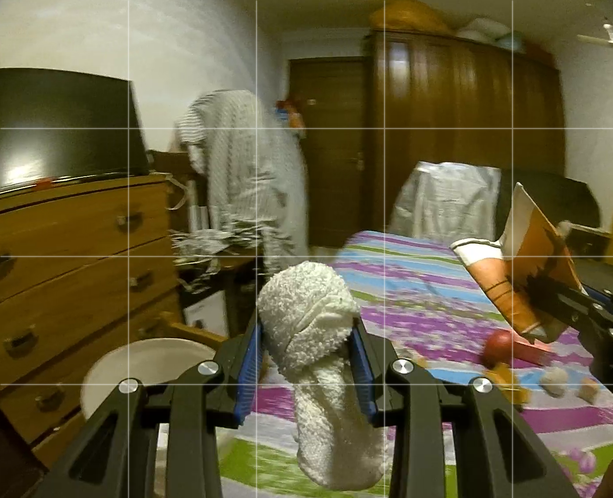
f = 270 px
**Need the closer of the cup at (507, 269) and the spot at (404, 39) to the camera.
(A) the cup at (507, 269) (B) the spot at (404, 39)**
(A)

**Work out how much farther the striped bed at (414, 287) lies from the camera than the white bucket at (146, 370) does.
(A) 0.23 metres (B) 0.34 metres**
(B)

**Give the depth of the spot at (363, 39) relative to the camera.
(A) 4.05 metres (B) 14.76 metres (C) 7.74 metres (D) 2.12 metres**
(D)

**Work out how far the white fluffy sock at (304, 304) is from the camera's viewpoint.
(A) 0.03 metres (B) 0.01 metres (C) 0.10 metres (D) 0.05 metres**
(C)

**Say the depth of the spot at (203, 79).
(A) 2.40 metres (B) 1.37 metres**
(B)

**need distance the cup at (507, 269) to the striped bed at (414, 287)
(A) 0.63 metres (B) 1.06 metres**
(A)

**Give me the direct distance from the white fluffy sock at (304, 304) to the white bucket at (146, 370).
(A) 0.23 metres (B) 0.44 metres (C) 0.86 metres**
(B)

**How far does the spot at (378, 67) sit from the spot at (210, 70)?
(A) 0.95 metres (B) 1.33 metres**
(B)

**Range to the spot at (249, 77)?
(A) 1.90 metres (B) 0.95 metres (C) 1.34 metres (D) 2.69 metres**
(A)

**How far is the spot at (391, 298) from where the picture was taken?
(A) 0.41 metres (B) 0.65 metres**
(B)

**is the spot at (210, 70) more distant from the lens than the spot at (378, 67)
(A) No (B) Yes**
(A)

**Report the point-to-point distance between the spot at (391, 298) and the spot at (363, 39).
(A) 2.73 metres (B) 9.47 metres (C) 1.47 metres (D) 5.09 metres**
(A)

